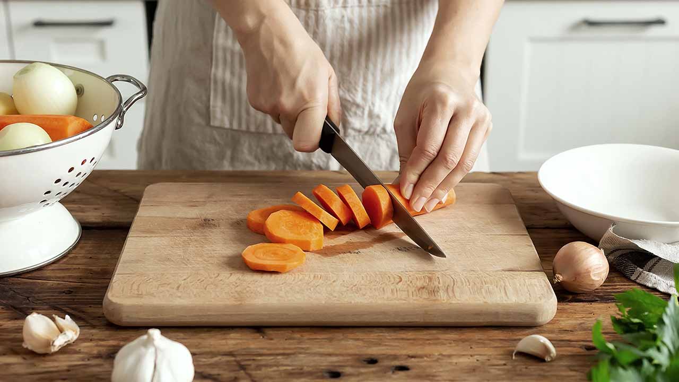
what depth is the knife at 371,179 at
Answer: The knife at 371,179 sits about 1090 millimetres away.
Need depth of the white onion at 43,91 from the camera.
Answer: 1013 millimetres or so.
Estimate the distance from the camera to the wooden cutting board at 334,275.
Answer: Close to 953 millimetres.
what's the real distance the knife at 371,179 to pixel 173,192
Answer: Best guess: 212 millimetres.
